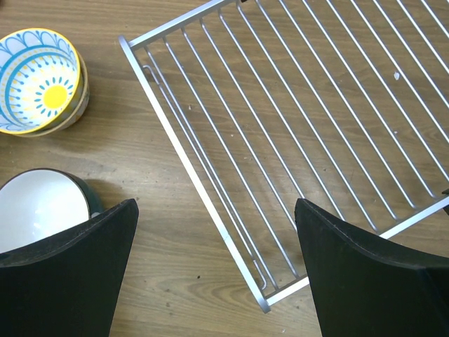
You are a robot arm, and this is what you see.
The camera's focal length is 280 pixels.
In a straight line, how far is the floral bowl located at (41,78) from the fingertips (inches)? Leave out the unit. 12.8
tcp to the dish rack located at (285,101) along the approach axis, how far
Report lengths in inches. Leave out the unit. 8.3
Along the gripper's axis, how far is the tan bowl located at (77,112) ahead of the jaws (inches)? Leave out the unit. 6.7
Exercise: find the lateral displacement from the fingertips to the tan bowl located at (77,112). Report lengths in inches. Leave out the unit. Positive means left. 6.4
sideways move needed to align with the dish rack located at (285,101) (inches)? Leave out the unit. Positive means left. -3.3
